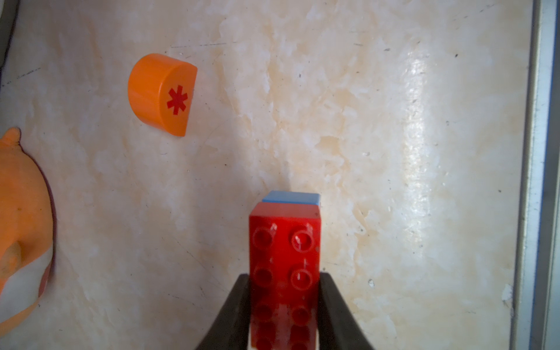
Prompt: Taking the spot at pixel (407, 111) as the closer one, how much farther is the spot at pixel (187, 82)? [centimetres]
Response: Roughly 2.5 centimetres farther from the camera.

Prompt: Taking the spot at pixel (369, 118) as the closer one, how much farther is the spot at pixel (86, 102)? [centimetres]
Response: Roughly 5.9 centimetres farther from the camera.

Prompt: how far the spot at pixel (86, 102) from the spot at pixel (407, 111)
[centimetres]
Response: Around 32.4 centimetres, point to point.

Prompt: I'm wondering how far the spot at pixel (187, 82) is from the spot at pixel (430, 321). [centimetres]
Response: That's roughly 29.3 centimetres.

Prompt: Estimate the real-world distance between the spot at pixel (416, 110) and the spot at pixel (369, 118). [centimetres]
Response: About 3.3 centimetres, straight-line.

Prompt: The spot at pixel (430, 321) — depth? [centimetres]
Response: Close to 17.2 centimetres.

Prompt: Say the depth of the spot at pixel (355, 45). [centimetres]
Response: I'd estimate 15.4 centimetres.

